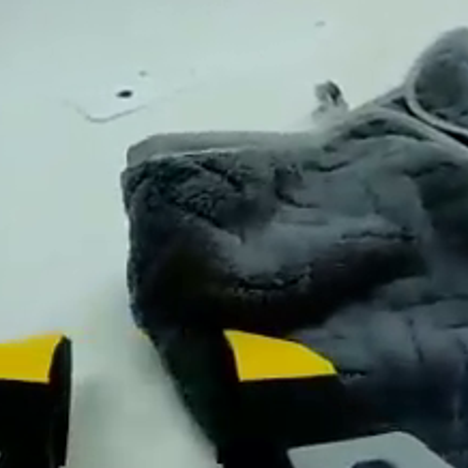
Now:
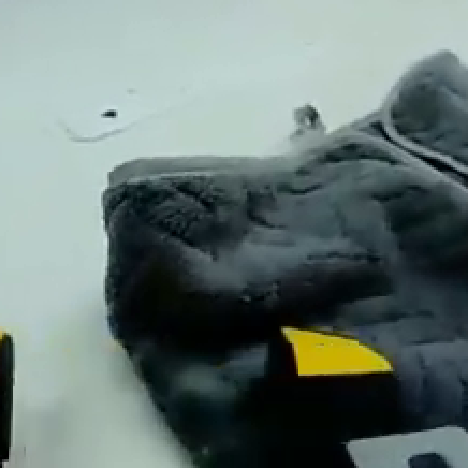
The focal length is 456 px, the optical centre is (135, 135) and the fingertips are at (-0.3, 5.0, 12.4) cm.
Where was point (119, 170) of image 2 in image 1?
[139, 148]
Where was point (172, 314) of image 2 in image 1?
[198, 301]
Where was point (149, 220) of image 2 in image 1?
[173, 199]
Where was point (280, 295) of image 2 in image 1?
[313, 278]
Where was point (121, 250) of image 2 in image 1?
[142, 233]
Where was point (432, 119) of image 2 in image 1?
[455, 95]
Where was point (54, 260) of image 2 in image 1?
[71, 248]
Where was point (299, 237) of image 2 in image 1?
[330, 216]
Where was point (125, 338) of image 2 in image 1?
[149, 326]
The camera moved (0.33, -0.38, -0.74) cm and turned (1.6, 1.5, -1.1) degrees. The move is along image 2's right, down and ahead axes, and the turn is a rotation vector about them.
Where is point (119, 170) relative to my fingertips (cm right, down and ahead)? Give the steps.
Match in image 1: (139, 148)
Lens distortion: small
With the camera's turn undone = (139, 148) rotated by (-1.6, -1.5, 1.1) degrees = (127, 161)
Parallax in y = 161 - 170 = -9 px, too small to triangulate
Depth ~ 15.0 cm
Right of the camera = (x - centre x) * depth / focal length = (119 - 135) * 15.0 / 456 = -0.5 cm
Down from the camera = (y - centre y) * depth / focal length = (170 - 135) * 15.0 / 456 = 1.2 cm
From the fingertips = (right, down, depth) - fingertips = (-0.5, 1.2, 15.0) - (-0.3, 5.0, 12.4) = (-0.2, -3.8, 2.6) cm
If I closed now, would that point be between the fingertips? no
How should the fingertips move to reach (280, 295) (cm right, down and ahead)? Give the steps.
Match in image 1: (313, 278)
Lens distortion: too large to triangulate
Depth ~ 13.8 cm
Right of the camera ~ 4.8 cm
Down from the camera ~ 5.3 cm
From the fingertips = (right, down, depth) - fingertips = (4.8, 5.3, 13.8) - (-0.3, 5.0, 12.4) = (5.1, 0.3, 1.4) cm
If I closed now, would that point be between the fingertips? no
